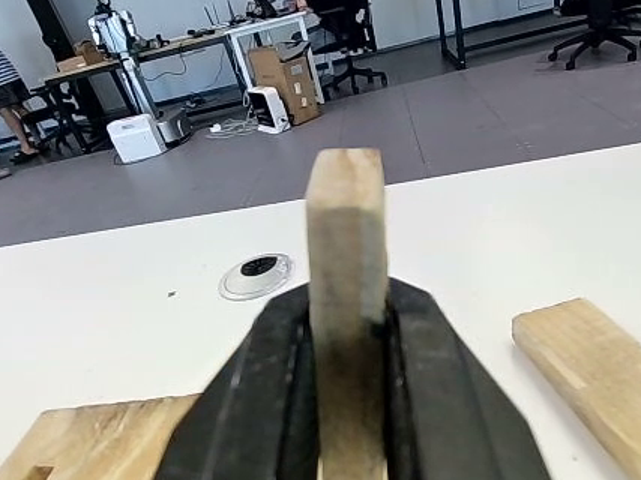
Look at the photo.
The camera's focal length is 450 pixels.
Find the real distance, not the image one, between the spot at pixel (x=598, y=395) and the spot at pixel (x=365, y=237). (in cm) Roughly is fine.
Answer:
~15 cm
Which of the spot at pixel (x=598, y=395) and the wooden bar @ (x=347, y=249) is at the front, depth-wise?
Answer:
the wooden bar @ (x=347, y=249)
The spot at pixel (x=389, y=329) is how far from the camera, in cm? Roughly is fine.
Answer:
~7 cm
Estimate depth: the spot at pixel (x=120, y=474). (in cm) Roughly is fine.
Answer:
~19 cm
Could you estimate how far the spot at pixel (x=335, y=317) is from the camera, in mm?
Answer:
~73 mm
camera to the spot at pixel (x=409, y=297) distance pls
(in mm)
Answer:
~78 mm
